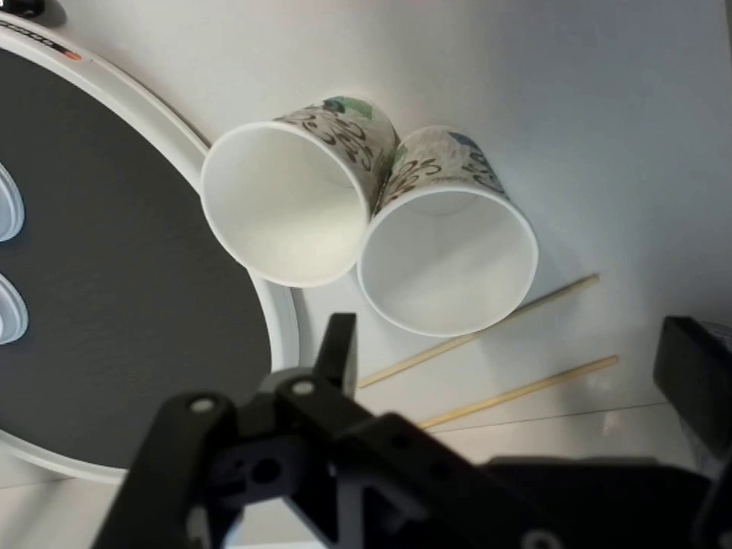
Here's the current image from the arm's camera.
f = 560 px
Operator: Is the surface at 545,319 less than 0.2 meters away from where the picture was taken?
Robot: no
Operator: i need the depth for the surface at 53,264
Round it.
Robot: 0.47 meters
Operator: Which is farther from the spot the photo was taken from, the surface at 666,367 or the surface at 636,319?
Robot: the surface at 636,319
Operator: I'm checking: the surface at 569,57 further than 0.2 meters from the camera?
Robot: yes
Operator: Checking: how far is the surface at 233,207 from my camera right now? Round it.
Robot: 0.30 meters
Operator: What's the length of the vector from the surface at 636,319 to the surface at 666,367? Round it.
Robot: 0.26 meters
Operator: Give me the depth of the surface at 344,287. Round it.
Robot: 0.43 meters
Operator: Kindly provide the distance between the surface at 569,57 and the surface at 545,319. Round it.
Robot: 0.18 meters
